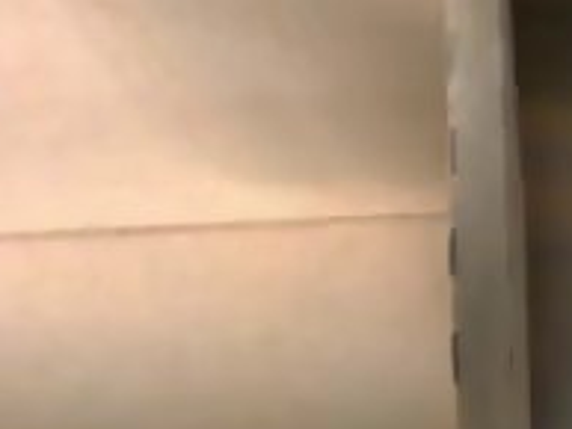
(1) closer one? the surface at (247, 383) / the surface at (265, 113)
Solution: The surface at (265, 113)
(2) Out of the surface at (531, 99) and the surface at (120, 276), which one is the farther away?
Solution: The surface at (120, 276)
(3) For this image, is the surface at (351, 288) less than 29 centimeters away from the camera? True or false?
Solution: True
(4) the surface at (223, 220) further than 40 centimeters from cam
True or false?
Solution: False
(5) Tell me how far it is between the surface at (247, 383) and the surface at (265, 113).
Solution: 7.2 centimeters
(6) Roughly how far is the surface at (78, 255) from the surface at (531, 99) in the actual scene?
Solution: 11.8 centimeters
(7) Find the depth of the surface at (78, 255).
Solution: 25.5 centimeters
